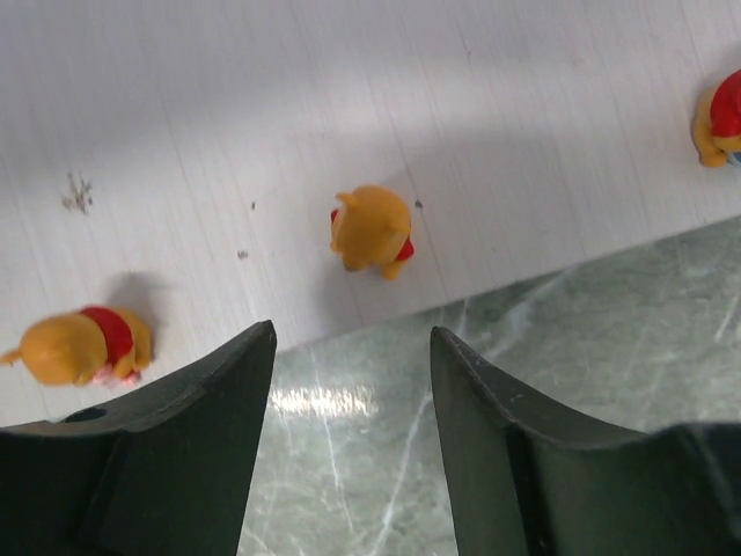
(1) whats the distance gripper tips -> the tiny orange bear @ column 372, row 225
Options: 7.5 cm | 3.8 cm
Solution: 3.8 cm
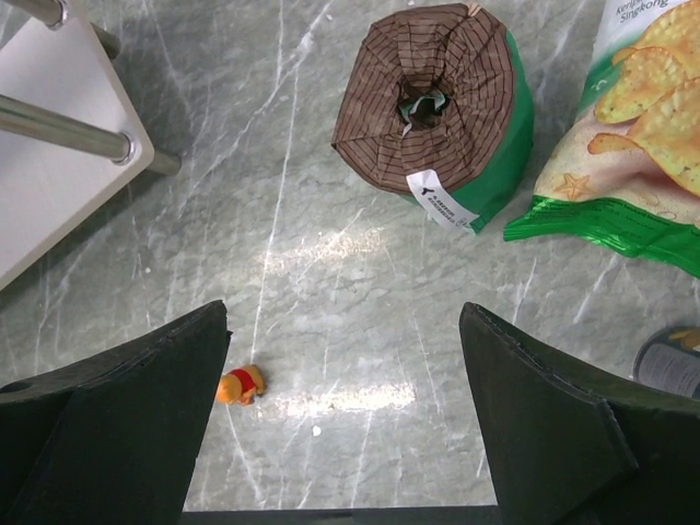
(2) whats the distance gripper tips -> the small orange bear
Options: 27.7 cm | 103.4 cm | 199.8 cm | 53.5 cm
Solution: 27.7 cm
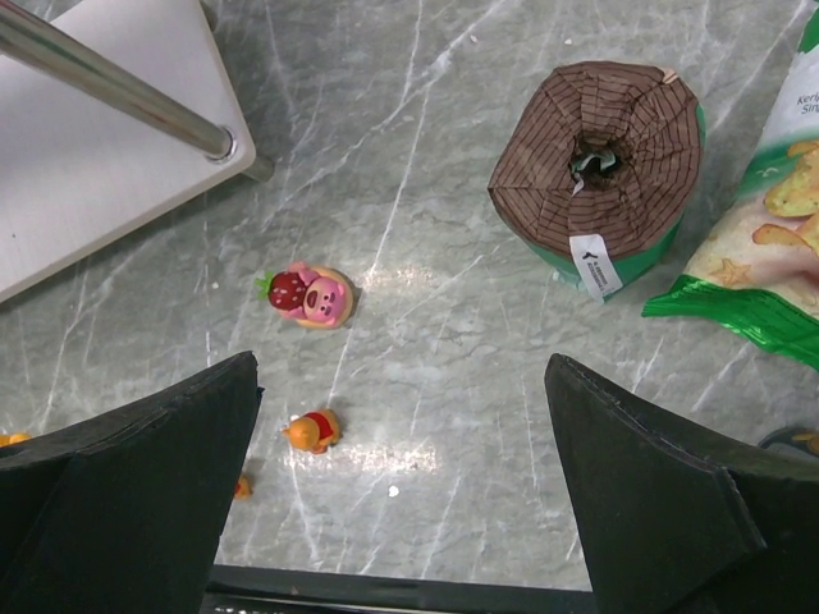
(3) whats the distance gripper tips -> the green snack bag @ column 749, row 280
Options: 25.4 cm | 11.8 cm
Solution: 25.4 cm
